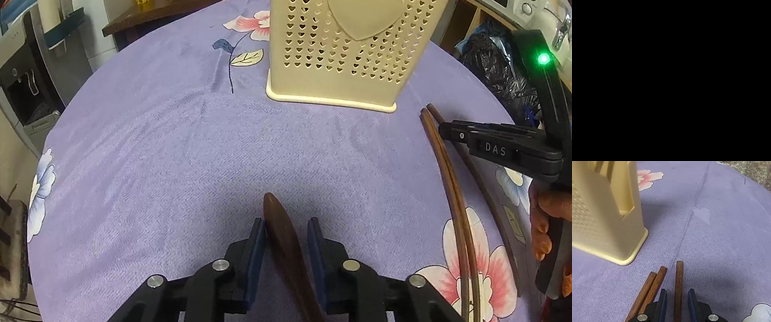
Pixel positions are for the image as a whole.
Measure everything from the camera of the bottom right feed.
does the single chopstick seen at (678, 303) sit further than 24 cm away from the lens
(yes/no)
No
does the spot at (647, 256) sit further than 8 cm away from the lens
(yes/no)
Yes
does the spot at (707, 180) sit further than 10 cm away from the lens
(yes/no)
Yes
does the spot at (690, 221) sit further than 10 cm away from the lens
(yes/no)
Yes
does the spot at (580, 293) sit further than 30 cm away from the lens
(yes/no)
No
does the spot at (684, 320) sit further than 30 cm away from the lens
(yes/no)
No
